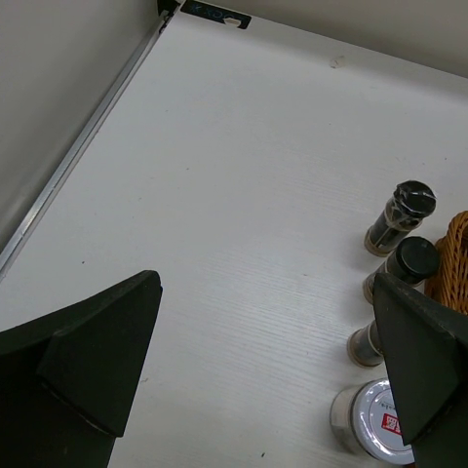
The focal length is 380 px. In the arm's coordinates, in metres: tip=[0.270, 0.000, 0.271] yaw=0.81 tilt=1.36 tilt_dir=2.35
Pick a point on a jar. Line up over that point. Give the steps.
Jar: at (378, 423)
Going straight down, the gripper lands at: (237, 373)
Gap right in the image ~ 0.104 m
Gap up in the image ~ -0.047 m
Image right, in the arm's axes = (cos(yaw), sin(yaw)) = (cos(0.81), sin(0.81)) = (0.689, 0.724)
Image up, in the arm's axes = (-sin(yaw), cos(yaw)) = (-0.724, 0.689)
Move = gap right * image right + gap up * image up = 0.104 * (0.689, 0.724) + (-0.047) * (-0.724, 0.689) = (0.106, 0.043) m
Goal = tip + move = (0.270, 0.000) + (0.106, 0.043) = (0.376, 0.043) m
Length of the move = sqrt(0.106**2 + 0.043**2) = 0.114 m
Lined up to begin with (within 0.02 m)? 0.114 >= 0.02, so no
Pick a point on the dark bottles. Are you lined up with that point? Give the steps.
Dark bottles: at (401, 217)
Going straight down, the gripper lands at: (237, 373)
Gap right in the image ~ 0.148 m
Gap up in the image ~ 0.136 m
Image right, in the arm's axes = (cos(yaw), sin(yaw)) = (cos(0.81), sin(0.81)) = (0.689, 0.724)
Image up, in the arm's axes = (-sin(yaw), cos(yaw)) = (-0.724, 0.689)
Move = gap right * image right + gap up * image up = 0.148 * (0.689, 0.724) + 0.136 * (-0.724, 0.689) = (0.004, 0.201) m
Goal = tip + move = (0.270, 0.000) + (0.004, 0.201) = (0.274, 0.201) m
Length of the move = sqrt(0.004**2 + 0.201**2) = 0.201 m
Lined up (within 0.02 m)? 0.201 >= 0.02, so no
